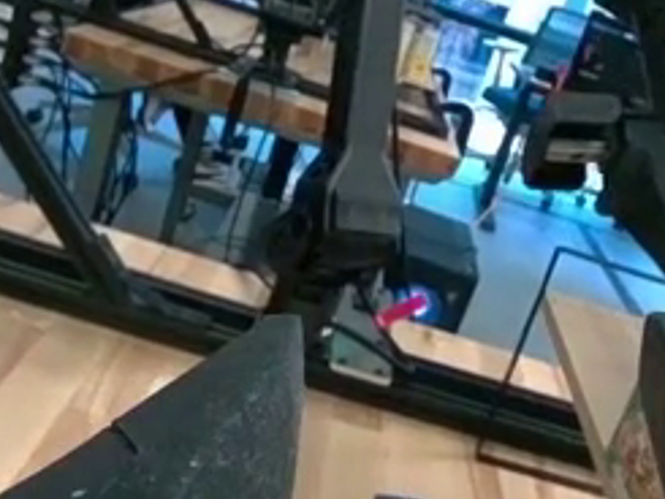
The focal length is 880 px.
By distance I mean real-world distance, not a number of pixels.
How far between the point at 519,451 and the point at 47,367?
14.29 inches

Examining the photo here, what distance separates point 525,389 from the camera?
77.0 cm

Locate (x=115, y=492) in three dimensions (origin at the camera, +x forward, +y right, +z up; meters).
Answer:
(0.066, -0.015, -0.017)

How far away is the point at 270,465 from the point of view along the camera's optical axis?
0.089 meters

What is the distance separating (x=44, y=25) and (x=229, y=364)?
190.7 cm

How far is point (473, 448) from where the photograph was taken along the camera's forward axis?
2.271 ft

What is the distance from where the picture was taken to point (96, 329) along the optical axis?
69.7cm

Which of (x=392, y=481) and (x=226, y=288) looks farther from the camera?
(x=226, y=288)

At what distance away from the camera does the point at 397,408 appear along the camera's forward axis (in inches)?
27.76

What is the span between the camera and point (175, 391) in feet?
0.278

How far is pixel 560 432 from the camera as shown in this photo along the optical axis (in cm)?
71.8

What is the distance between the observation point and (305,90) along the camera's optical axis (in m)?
1.687

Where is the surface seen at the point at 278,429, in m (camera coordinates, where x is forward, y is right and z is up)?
(0.091, -0.005, -0.018)

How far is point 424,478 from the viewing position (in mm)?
632

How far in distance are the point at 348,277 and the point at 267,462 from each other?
0.606 m

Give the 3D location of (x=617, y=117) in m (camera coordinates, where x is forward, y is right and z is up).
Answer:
(0.362, 0.121, 0.056)

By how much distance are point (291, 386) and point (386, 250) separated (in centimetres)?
56.9

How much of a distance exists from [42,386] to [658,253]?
0.417 meters

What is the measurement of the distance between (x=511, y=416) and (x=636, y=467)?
31.7 centimetres
